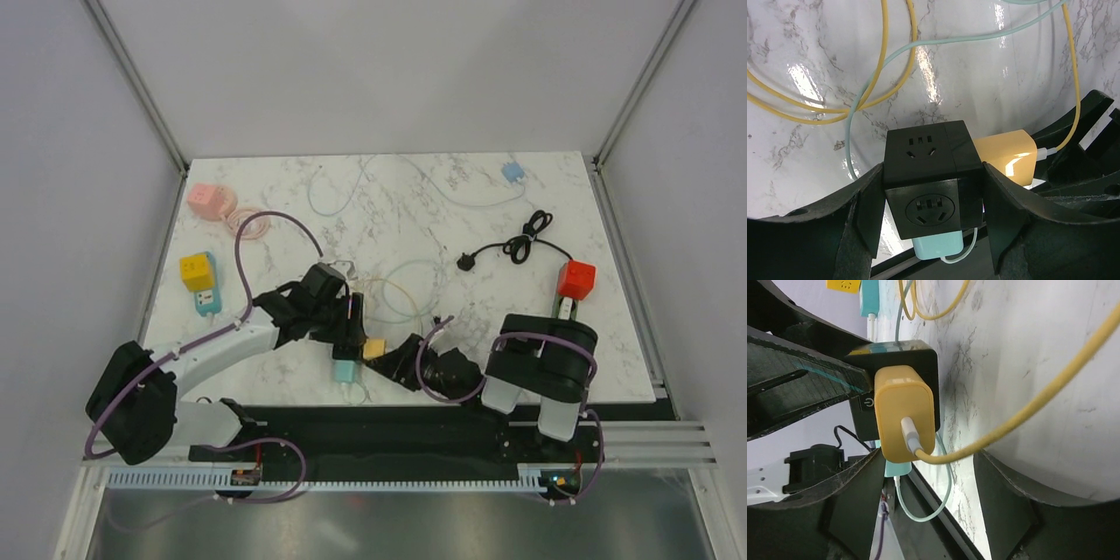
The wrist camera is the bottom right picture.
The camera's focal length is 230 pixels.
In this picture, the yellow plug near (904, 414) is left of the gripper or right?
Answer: left
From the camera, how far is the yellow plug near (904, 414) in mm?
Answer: 106 mm
